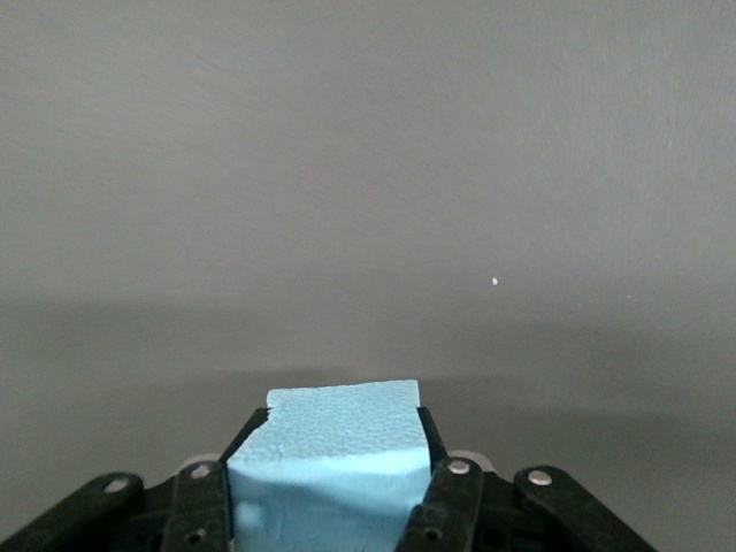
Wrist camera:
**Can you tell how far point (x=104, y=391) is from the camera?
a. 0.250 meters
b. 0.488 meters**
a.

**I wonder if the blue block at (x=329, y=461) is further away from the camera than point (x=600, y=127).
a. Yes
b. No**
b.

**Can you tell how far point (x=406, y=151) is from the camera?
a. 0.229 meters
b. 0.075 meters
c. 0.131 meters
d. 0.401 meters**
a.

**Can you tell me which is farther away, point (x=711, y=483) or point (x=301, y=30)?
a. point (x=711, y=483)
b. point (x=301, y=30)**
a.

